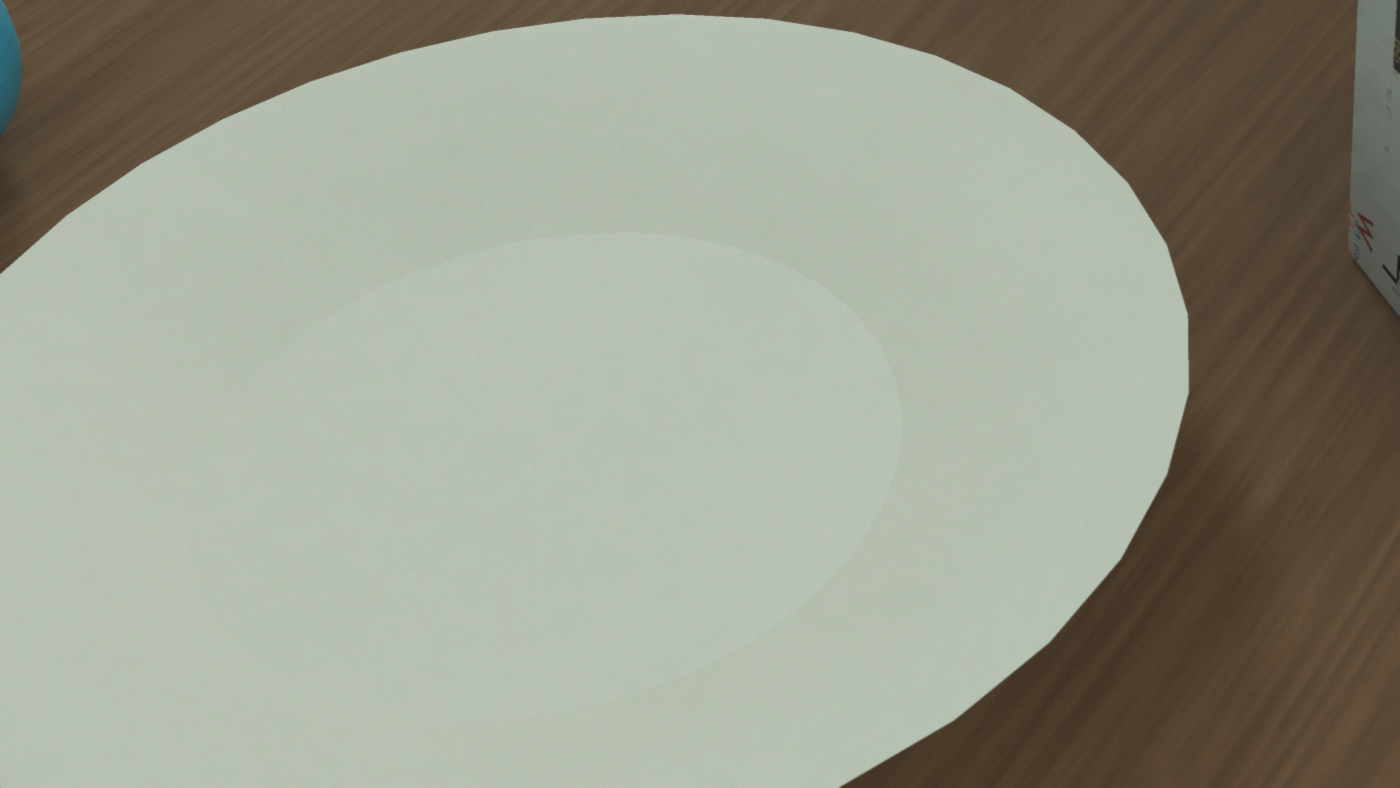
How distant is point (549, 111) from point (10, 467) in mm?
107

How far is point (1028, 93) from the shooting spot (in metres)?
0.397

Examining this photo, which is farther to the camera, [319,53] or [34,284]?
[319,53]

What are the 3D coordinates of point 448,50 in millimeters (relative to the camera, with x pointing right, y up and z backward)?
(-42, 58, -396)

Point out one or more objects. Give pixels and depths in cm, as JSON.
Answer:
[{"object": "plate", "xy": [572, 420], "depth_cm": 34.2}]

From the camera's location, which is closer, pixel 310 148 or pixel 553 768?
pixel 553 768

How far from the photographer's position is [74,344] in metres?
0.356

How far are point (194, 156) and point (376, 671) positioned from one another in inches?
4.45

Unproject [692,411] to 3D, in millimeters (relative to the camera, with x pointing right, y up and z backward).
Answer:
(-1, -3, -340)

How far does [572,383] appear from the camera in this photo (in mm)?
348

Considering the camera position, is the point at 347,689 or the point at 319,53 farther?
the point at 319,53

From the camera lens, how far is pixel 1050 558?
0.943 ft

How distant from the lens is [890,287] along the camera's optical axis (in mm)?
351

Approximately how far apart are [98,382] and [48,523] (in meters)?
0.031

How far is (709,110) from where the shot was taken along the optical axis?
382 mm

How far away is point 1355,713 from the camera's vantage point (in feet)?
0.934

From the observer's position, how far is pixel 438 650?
0.310 m

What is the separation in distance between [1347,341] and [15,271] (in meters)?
0.200
